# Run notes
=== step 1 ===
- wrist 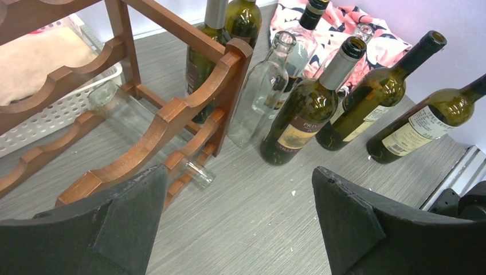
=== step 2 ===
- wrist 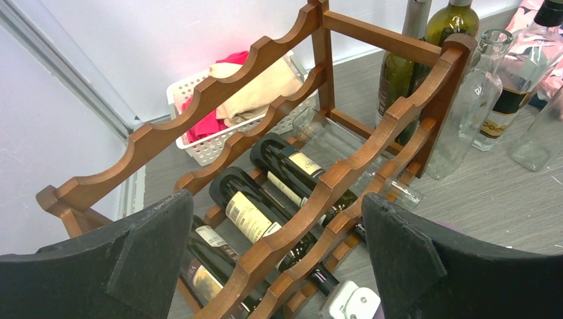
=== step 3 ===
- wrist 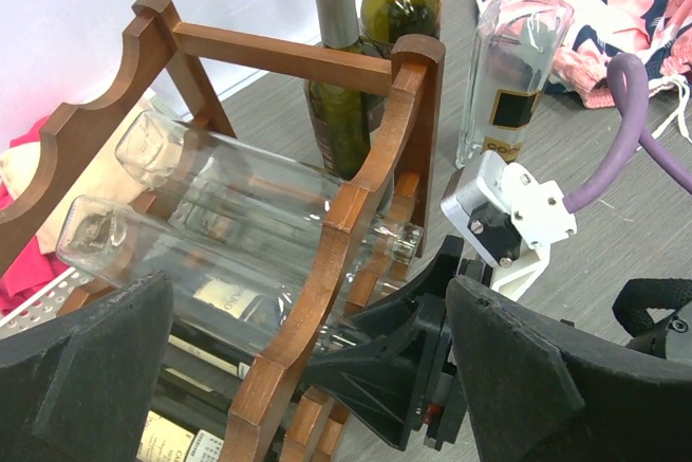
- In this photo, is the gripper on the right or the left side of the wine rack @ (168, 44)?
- Right
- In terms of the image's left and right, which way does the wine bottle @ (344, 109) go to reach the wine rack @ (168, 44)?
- Left
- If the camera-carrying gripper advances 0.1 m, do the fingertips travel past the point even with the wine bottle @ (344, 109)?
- No
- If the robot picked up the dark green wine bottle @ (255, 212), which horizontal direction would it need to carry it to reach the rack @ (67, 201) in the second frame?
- Left
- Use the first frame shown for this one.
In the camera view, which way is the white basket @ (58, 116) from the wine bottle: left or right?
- Left
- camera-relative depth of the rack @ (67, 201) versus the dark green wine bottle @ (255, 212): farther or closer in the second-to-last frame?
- Closer
